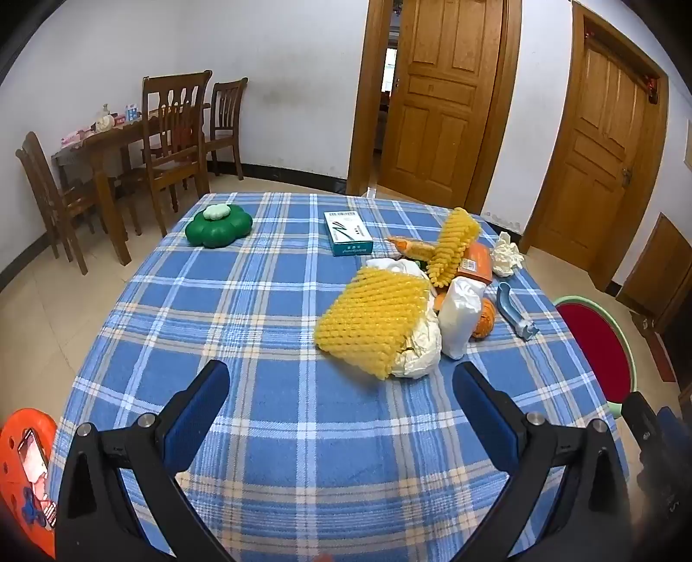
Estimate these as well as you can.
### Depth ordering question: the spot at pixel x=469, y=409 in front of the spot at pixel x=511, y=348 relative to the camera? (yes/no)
yes

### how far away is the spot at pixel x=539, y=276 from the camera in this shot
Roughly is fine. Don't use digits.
one hundred forty-two centimetres

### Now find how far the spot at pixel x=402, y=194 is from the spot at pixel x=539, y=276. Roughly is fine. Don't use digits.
one hundred twenty-six centimetres

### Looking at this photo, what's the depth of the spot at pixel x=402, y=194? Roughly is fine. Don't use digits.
two hundred seven centimetres

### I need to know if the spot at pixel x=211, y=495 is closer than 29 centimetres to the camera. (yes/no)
yes

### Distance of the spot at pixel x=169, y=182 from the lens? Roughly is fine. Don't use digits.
one hundred eight centimetres

